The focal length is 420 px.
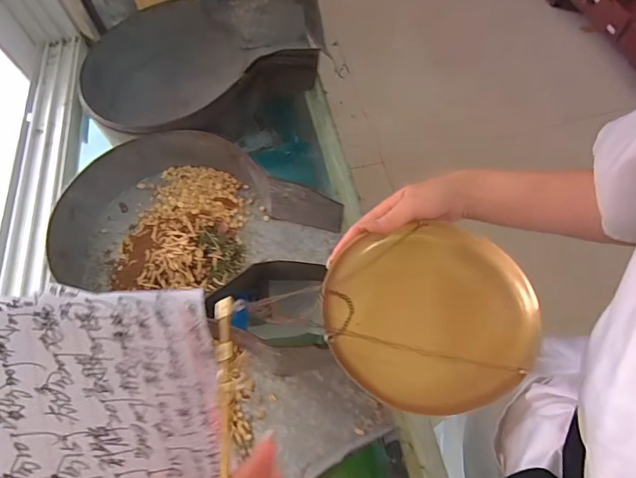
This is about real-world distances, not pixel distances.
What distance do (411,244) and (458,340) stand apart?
0.327ft

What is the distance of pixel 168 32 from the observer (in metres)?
0.704

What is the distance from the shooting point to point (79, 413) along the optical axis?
0.589 feet

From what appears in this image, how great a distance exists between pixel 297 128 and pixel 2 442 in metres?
0.741

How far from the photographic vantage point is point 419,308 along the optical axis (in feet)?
1.228

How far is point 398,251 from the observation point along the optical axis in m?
0.402

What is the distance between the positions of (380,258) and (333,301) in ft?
0.205

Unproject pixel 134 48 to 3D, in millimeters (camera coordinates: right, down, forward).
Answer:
(-308, -318, 701)

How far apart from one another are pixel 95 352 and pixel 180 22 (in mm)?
662

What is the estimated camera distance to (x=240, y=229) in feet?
1.877

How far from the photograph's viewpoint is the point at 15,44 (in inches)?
28.78

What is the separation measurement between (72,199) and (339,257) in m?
0.379

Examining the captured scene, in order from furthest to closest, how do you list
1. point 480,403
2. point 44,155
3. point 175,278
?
point 44,155 > point 175,278 > point 480,403

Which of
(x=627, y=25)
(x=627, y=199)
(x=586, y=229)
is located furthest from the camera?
(x=627, y=25)

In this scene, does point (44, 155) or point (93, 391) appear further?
point (44, 155)

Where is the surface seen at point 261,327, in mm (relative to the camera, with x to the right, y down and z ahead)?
(-78, 122, 577)

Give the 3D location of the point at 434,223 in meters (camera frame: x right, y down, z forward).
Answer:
(0.115, -0.016, 0.414)

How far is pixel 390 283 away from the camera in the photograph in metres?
0.389

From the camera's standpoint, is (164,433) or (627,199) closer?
(164,433)

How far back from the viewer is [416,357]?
35.0 cm

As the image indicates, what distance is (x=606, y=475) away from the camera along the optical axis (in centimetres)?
28.5

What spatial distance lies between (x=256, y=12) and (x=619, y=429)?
2.266 feet

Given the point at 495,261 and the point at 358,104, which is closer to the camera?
the point at 495,261
